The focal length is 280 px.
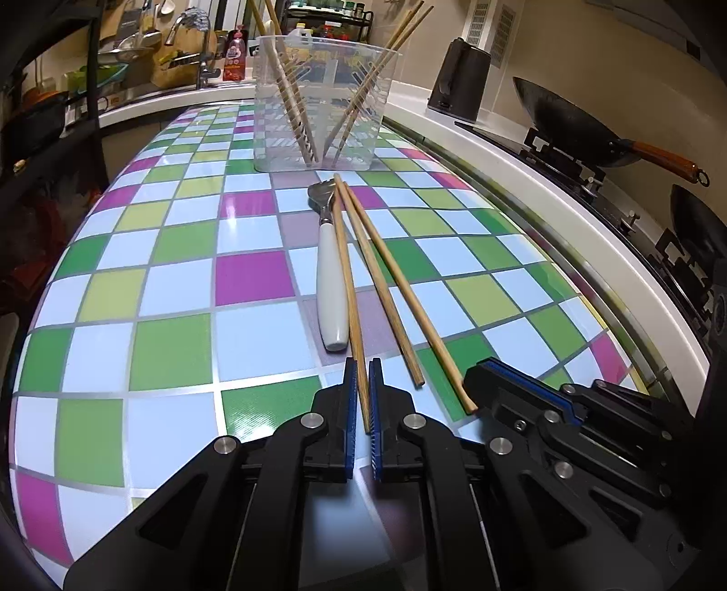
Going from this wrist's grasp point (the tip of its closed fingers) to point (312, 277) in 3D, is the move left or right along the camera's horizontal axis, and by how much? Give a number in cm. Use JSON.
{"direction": "left", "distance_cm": 3.2}

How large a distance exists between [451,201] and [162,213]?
0.293m

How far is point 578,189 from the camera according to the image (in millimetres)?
351

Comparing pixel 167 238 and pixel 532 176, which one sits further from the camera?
pixel 532 176

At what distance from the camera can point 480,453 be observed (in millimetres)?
69

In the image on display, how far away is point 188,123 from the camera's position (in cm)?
39.7

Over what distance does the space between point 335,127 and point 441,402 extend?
0.285m

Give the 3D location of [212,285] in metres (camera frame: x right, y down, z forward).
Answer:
(-0.091, -0.006, 0.150)

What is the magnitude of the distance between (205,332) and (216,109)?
2.107 feet

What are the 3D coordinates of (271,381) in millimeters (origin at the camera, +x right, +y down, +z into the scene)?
(-42, 39, 119)

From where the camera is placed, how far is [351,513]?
84mm

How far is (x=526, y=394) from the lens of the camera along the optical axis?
9.6 centimetres

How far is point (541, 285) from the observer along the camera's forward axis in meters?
0.214

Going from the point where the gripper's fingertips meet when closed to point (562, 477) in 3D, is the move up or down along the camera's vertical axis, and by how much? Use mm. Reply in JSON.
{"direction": "down", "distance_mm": 18}

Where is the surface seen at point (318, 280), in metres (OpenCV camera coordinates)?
(-0.027, -0.009, 0.161)

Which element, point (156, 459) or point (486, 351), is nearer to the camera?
point (156, 459)

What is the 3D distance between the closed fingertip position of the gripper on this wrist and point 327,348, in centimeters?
2.0

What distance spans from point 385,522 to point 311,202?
0.237m

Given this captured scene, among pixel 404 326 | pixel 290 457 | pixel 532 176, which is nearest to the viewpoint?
pixel 290 457

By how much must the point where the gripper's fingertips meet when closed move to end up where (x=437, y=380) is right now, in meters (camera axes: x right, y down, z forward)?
(0.038, 0.009, 0.005)

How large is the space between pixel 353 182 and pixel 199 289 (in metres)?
0.197

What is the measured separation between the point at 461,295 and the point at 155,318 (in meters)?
0.194

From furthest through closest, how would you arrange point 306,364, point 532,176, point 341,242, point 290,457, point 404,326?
point 532,176, point 341,242, point 404,326, point 306,364, point 290,457

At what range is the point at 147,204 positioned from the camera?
191 millimetres

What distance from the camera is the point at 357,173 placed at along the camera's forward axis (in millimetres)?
304

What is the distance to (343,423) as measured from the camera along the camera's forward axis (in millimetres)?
79
